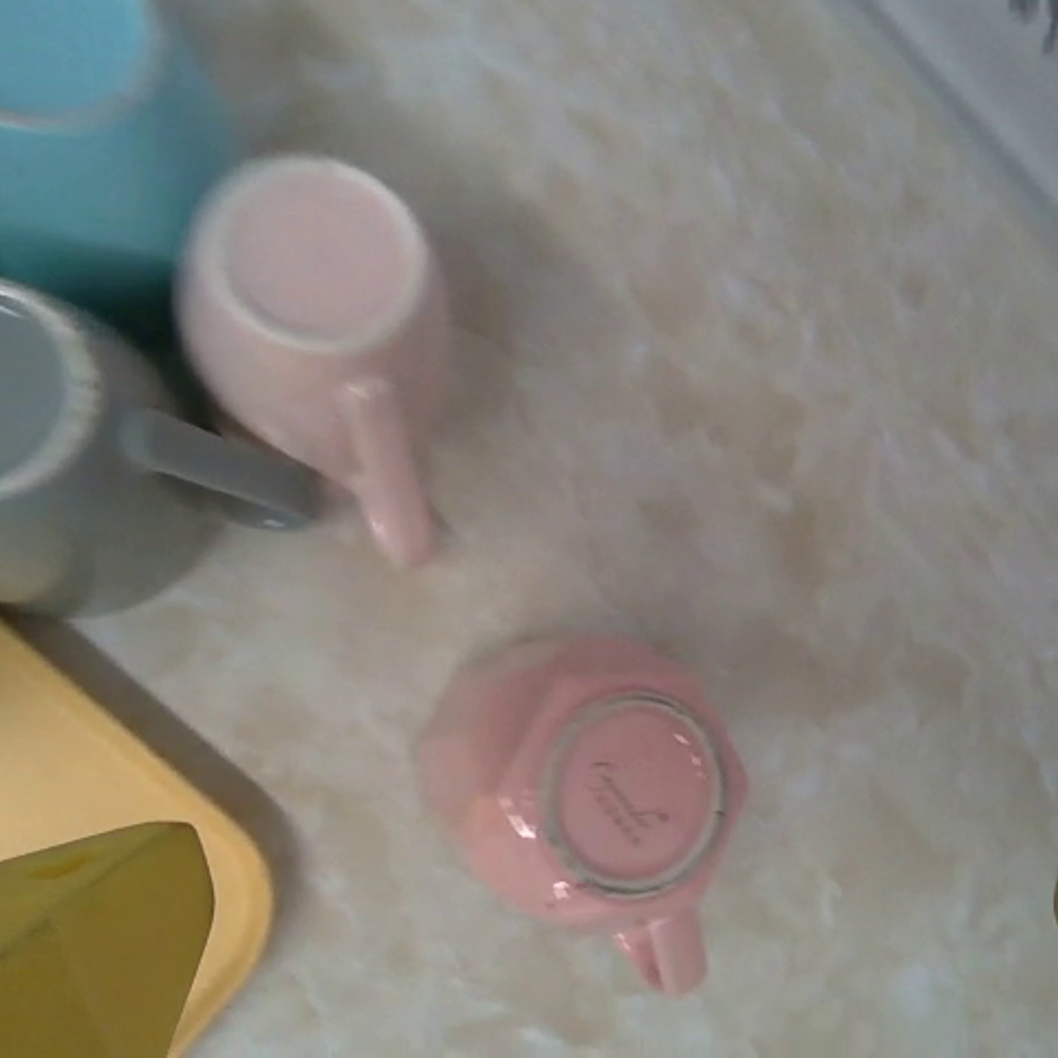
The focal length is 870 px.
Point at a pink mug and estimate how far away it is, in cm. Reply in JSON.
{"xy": [583, 776], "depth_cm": 20.3}
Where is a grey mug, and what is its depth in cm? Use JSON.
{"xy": [69, 486], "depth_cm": 19.2}
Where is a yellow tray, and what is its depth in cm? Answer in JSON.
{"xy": [29, 770], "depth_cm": 25.5}
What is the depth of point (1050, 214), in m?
0.45
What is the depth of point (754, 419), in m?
0.36
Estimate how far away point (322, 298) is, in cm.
21.2
